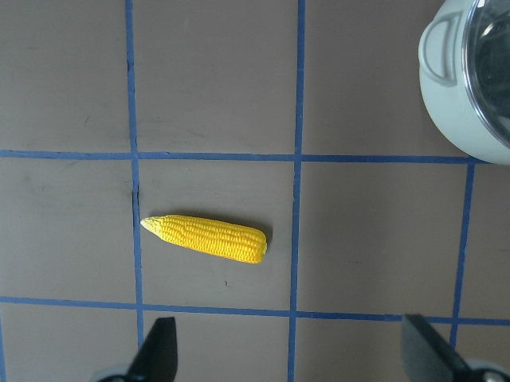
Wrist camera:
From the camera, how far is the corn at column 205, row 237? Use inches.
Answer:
about 20.0 inches
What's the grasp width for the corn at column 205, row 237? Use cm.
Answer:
about 4.8 centimetres
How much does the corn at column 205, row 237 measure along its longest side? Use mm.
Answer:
about 185 millimetres
